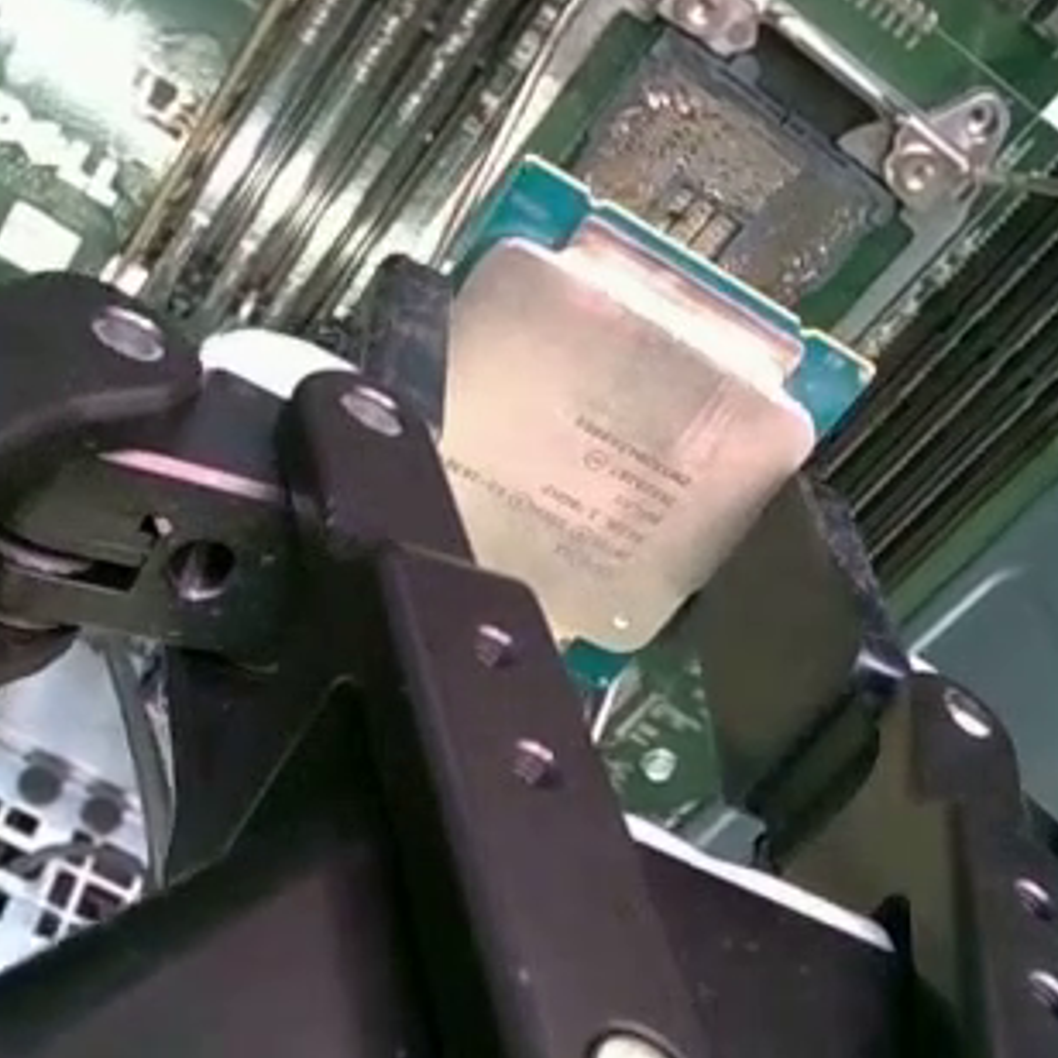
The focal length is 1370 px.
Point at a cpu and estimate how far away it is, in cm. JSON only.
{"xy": [616, 420], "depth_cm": 14.7}
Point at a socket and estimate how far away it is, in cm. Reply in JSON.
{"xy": [757, 142], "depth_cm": 23.1}
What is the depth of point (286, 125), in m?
0.232
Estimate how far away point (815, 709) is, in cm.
12.8
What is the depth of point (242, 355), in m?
0.121
